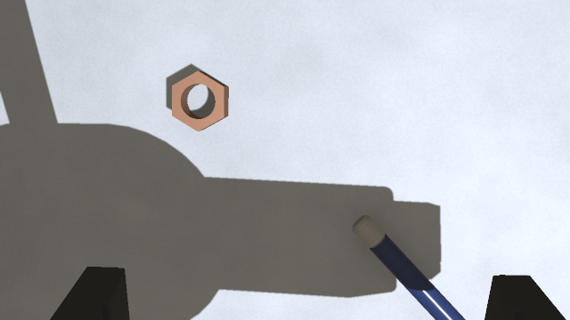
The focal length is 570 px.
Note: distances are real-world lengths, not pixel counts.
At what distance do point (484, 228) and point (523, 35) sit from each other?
7.3cm

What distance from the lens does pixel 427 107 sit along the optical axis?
0.212 m

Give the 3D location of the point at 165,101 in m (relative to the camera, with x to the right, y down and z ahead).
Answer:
(-0.046, -0.022, 0.218)

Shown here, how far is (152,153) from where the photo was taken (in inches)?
8.71

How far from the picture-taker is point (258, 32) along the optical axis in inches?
8.36

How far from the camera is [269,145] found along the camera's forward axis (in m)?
0.218

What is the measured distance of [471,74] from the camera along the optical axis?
20.9 centimetres

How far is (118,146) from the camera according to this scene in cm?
22.2

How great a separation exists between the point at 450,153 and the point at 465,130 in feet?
0.033

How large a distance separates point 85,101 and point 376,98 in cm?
11.2

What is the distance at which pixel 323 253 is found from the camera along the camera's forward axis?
222 mm

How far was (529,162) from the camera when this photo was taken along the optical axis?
211mm

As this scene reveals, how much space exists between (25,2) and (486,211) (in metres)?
0.193

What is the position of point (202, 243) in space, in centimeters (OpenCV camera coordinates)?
(-3.3, 3.3, 22.5)
